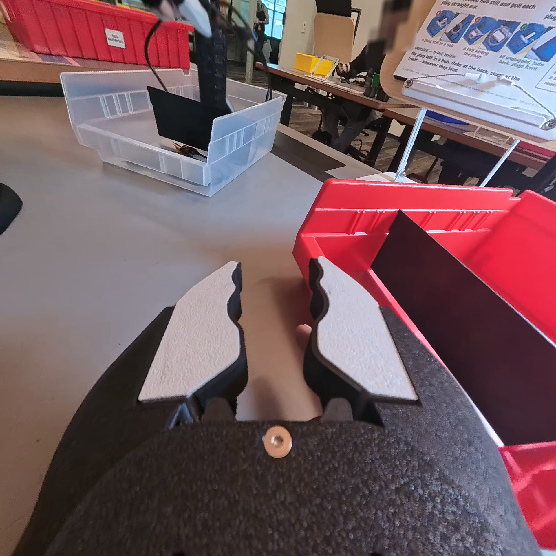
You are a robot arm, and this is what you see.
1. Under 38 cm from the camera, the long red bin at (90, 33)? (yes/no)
No
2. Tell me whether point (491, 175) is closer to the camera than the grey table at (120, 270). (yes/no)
No
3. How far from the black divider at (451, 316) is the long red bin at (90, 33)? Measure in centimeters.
95
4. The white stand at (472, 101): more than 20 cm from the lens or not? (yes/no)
Yes
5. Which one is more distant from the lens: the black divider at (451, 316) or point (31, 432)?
black divider at (451, 316)
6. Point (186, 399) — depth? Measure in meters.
0.06
